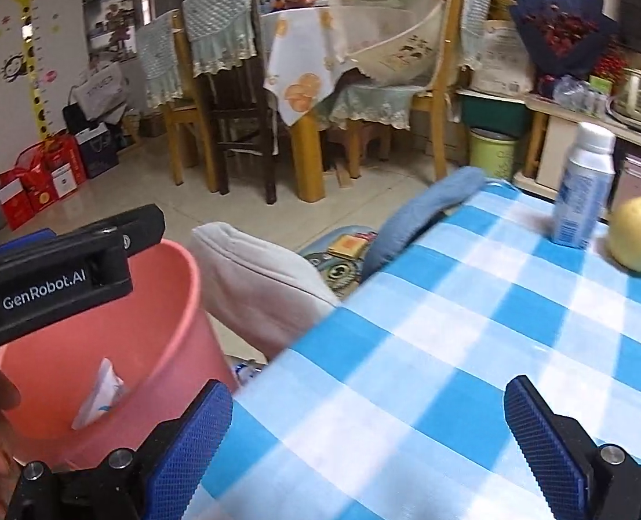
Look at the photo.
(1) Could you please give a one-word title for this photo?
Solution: Tidying
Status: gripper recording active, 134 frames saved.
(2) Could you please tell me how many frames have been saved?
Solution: 134 frames
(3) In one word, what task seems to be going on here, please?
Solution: Cleaning
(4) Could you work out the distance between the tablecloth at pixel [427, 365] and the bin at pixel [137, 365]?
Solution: around 0.316 meters
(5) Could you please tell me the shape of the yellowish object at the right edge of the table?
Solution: Rounded
